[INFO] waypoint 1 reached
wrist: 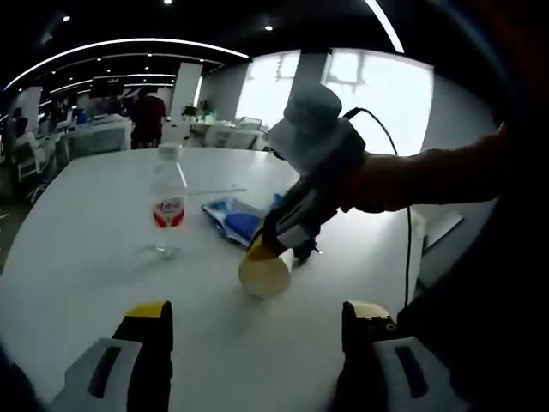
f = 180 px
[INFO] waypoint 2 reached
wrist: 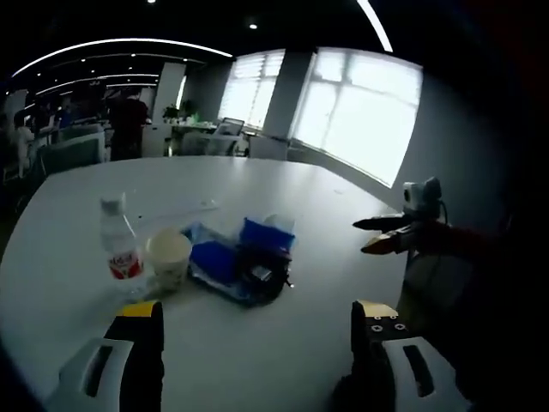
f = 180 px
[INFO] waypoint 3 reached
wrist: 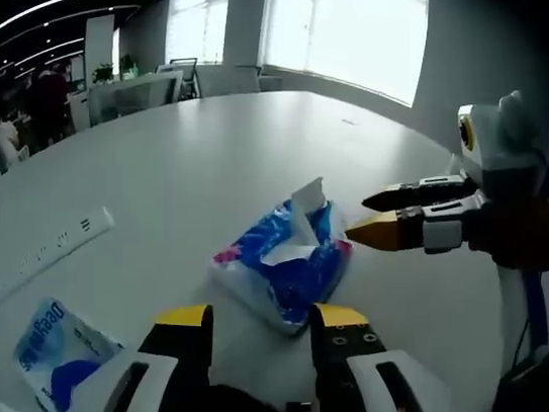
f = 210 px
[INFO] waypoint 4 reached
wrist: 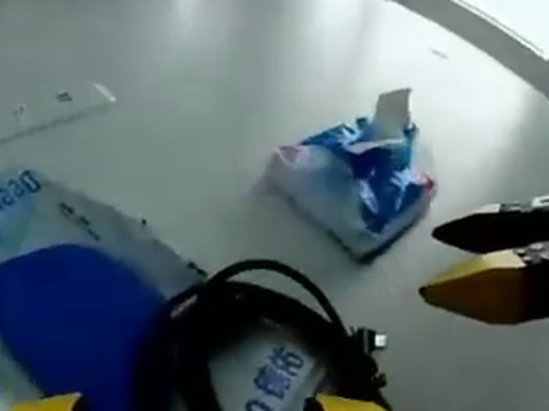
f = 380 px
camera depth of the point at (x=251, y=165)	12 in
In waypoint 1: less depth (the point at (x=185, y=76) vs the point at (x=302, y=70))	the point at (x=302, y=70)
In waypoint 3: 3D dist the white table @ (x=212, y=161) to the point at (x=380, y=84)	72 in
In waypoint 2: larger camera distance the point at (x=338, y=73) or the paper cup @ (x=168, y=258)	the point at (x=338, y=73)
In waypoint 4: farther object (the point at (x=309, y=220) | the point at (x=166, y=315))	the point at (x=309, y=220)
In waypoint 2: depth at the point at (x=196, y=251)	14 in
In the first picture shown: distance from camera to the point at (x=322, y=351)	8 in
